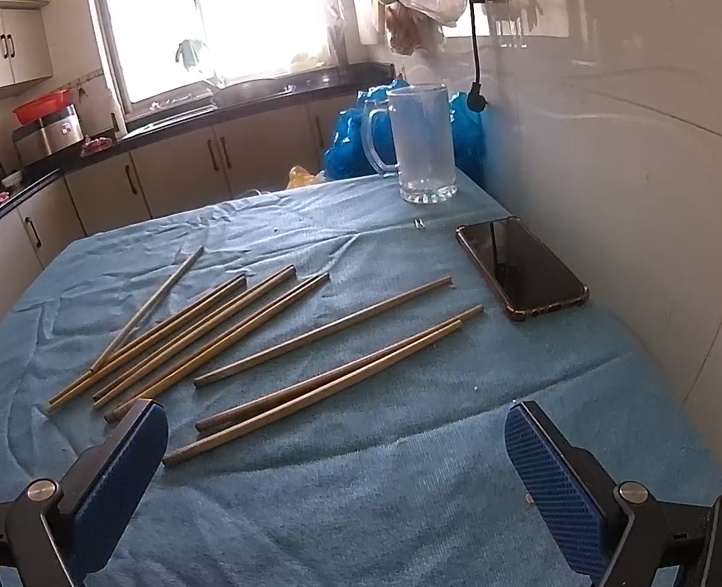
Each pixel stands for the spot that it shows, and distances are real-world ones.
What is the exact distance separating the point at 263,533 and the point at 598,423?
21.0cm

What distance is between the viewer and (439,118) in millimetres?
489

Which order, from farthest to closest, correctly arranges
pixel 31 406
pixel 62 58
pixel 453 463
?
pixel 62 58 > pixel 31 406 > pixel 453 463

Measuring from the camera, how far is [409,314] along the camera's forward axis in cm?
34.4

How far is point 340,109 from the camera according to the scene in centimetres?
143.4

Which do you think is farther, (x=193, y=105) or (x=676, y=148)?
(x=193, y=105)

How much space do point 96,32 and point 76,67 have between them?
218 mm

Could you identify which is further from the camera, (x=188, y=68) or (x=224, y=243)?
(x=188, y=68)

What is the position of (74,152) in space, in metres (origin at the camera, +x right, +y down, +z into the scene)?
(-1.251, -0.619, 1.414)

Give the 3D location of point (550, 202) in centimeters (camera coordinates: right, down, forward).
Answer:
(29.0, -13.5, 56.9)

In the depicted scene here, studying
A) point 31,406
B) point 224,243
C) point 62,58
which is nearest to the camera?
point 31,406

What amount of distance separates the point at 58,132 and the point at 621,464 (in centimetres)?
194.4

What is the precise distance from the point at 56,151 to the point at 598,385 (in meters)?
1.890

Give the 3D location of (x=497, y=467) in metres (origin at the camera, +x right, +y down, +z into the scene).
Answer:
(0.078, 0.098, 0.210)

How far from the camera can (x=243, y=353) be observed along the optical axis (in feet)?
1.072

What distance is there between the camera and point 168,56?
1.722 m

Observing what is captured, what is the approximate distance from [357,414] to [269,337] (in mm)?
117

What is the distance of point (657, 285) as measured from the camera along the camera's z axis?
36.3 centimetres

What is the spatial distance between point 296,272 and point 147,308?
0.537 ft

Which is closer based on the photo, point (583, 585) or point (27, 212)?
point (583, 585)

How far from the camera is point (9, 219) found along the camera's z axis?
1.026 m

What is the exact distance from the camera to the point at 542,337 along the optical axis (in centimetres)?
29.6

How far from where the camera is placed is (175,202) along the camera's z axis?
153.1 cm
